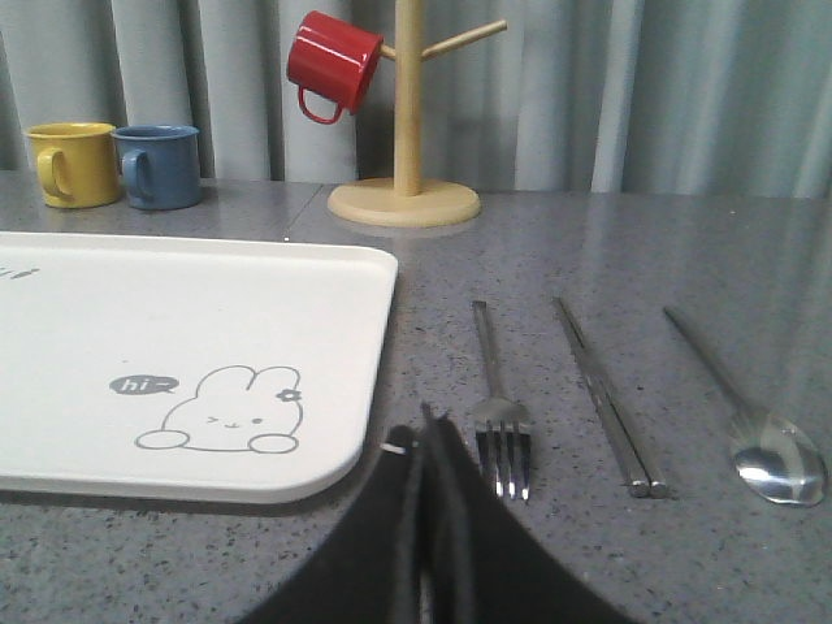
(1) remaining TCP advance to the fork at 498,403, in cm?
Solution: 16.1
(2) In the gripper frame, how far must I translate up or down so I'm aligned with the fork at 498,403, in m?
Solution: 0.078 down
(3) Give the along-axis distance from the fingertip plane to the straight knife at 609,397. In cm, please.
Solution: 17.7
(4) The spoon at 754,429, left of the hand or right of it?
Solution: right
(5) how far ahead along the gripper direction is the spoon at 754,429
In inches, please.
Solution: 6.1
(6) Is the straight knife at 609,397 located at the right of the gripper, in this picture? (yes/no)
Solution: Yes
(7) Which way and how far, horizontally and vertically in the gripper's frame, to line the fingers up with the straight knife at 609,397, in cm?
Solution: 9.1 to the right, 8.4 down
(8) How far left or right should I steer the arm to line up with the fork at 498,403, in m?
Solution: 0.036 to the right
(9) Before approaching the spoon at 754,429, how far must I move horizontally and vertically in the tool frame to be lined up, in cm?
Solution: 15.1 to the right, 8.8 down
